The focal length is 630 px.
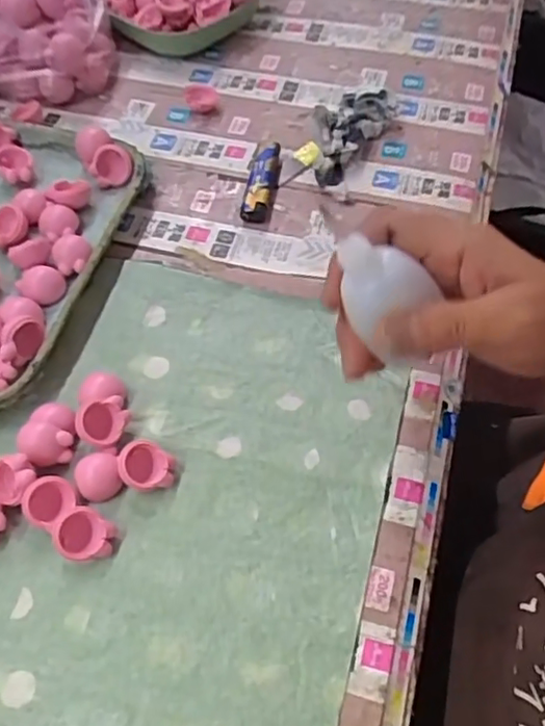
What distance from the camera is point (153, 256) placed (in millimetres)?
474

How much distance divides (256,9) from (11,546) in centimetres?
54.0

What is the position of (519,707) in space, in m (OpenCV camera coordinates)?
(0.114, 0.159, 0.276)

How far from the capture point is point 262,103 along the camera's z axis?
1.899ft

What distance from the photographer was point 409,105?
1.889 ft

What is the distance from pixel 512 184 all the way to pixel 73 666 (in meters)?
0.798

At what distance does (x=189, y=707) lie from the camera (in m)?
0.304

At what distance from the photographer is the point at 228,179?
1.696 ft

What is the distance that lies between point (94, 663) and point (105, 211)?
326 mm

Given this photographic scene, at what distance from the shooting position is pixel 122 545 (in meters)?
0.350

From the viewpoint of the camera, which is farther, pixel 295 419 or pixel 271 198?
pixel 271 198

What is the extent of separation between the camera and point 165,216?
49.7 centimetres

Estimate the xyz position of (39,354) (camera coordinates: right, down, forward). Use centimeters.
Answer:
(-14.8, -0.5, 40.3)

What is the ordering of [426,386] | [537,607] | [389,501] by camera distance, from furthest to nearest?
[426,386] → [389,501] → [537,607]

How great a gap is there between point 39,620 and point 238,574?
0.357ft

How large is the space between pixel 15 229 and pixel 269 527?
0.288 metres

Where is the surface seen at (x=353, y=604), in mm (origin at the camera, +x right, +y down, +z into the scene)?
(44, 132, 332)

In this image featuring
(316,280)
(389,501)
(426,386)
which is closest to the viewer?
(389,501)

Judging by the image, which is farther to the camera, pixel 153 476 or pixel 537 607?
pixel 153 476

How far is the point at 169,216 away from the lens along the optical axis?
0.496 metres

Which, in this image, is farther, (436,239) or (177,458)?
(177,458)

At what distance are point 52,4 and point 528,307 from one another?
18.30 inches

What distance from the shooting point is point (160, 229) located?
1.612 ft
